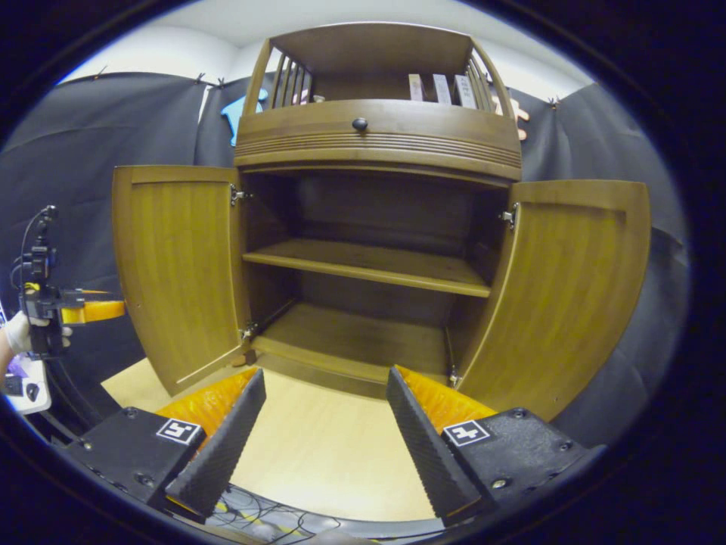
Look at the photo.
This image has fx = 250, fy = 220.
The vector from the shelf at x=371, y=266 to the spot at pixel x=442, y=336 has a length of 42.7 centimeters.
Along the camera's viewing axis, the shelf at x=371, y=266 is 48.2 centimeters out.
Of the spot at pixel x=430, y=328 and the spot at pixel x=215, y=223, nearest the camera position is the spot at pixel x=215, y=223.
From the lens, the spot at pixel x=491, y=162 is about 32.6 centimeters away.
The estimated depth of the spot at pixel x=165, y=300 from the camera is 32.6 centimeters.
